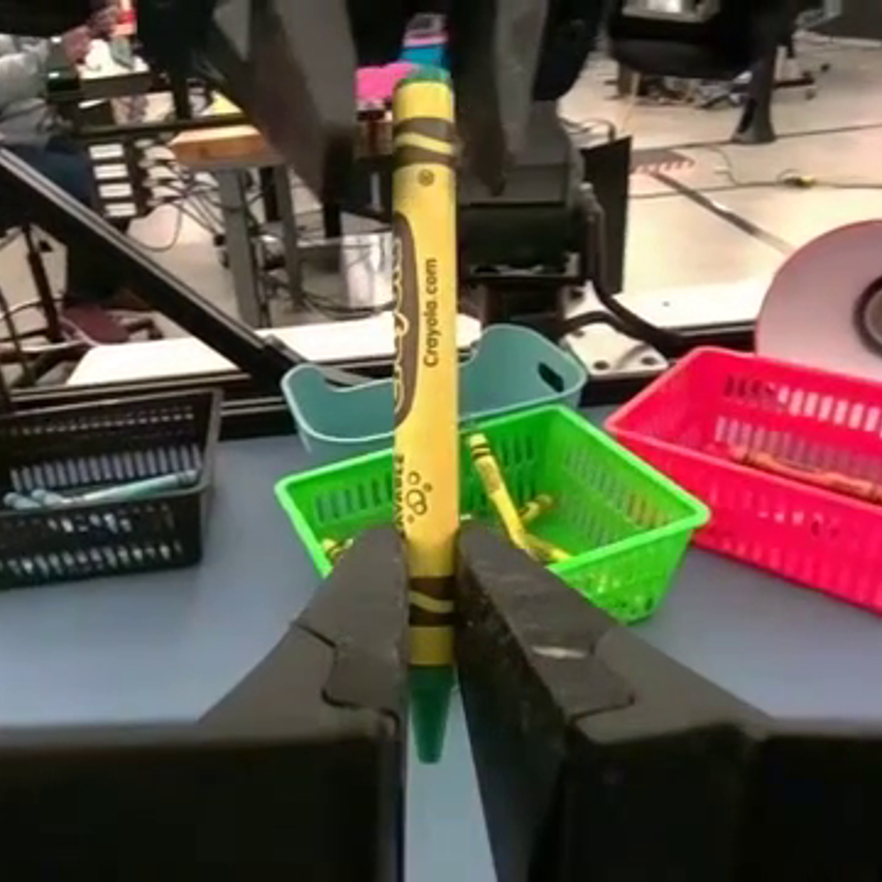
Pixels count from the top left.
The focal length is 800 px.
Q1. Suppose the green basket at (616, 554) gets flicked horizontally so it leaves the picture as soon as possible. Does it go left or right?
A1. Right

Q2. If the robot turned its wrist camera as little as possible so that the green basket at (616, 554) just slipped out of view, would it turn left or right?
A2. Left

